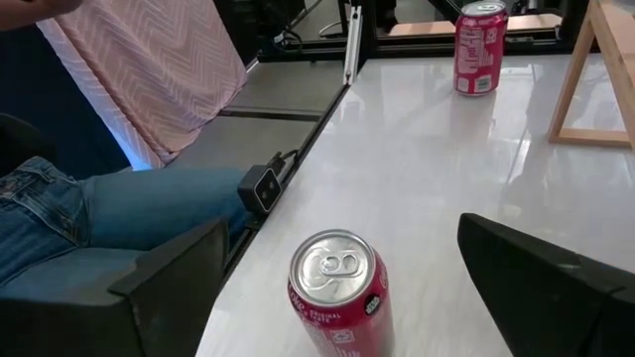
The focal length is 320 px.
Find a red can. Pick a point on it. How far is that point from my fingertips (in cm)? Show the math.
Where the fingertips would meet: pixel (348, 234), depth ≈ 10.9 cm
Red can: pixel (337, 292), depth ≈ 18.8 cm
Ahead = object depth - fingertip depth = 18.8 - 10.9 = 7.9 cm
Right of the fingertips ≈ 0.2 cm
Down from the fingertips ≈ 4.7 cm
Distance = sqrt(ahead^2 + right^2 + down^2) = sqrt(7.9^2 + 0.2^2 + 4.7^2) = 9.2 cm
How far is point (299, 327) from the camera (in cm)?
30.4
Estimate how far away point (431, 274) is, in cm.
31.3
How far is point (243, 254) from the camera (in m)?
0.383
